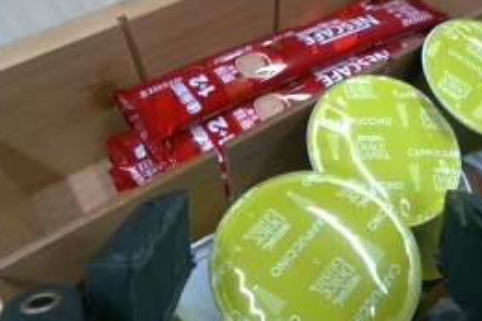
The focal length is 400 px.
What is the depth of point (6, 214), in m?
0.14
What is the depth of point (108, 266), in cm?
6.3
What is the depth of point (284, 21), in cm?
19.6
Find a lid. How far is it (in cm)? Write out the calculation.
Location: (316, 269)
Endpoints: (210, 271), (419, 271)
Size in pixels = 419 − 210 = 209 px
True size ≈ 5.1 cm
Distance from the camera = focal length × true size / size in pixels = 400 × 5.1 / 209 = 9.8 cm
